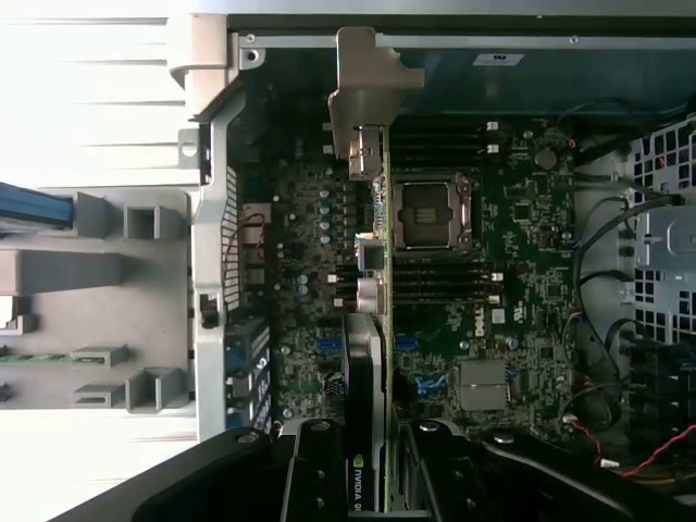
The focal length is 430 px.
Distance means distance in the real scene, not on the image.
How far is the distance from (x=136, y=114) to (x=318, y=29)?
0.247m

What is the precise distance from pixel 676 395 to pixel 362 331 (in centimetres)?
32.1

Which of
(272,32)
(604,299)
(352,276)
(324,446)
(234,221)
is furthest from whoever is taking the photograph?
(604,299)

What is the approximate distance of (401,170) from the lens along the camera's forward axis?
39.3 cm

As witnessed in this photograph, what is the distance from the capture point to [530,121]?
1.304ft

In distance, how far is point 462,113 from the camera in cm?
38.8

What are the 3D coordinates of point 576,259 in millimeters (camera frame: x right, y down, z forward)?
(211, -6, 391)

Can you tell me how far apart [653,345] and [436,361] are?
17.3cm

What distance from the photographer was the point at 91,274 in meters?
0.353

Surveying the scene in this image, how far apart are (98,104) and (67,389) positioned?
0.273 metres

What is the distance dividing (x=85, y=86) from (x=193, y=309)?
0.237 m

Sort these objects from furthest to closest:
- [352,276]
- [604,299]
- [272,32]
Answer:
[604,299] → [352,276] → [272,32]

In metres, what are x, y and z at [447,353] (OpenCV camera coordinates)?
(0.093, 0.082, 0.397)

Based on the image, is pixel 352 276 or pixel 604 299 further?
pixel 604 299

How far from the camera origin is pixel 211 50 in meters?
0.239

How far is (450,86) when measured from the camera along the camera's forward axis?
12.97 inches

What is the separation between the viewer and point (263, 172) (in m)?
0.389

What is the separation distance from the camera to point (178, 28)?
24.1cm

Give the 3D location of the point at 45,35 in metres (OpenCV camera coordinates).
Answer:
(-0.288, -0.220, 0.404)

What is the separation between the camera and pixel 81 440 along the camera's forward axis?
15.97 inches

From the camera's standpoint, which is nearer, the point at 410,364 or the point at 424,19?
the point at 424,19

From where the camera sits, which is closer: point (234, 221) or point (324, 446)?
point (324, 446)

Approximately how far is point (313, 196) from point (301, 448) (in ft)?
1.027
